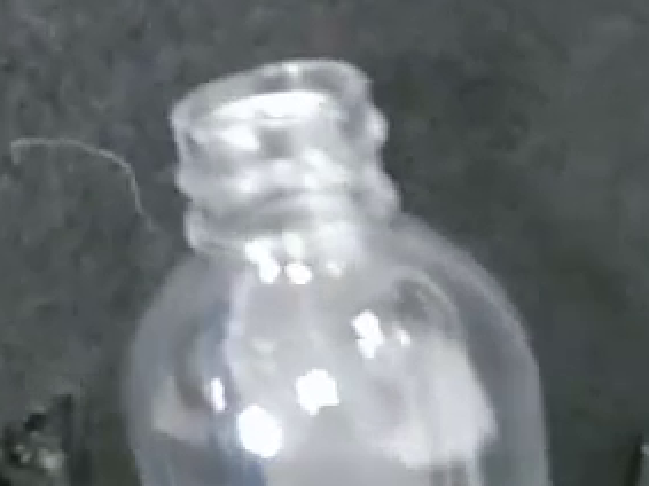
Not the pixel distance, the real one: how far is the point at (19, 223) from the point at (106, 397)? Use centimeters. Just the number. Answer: 2.6
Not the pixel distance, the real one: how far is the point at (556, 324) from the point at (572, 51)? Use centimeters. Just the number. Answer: 3.2
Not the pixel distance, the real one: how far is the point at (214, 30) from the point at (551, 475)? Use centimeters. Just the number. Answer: 6.9
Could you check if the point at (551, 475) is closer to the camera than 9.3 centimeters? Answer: Nope.
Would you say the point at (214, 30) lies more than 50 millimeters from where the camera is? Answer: Yep.
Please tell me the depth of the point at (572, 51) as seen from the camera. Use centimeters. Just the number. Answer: 11.6
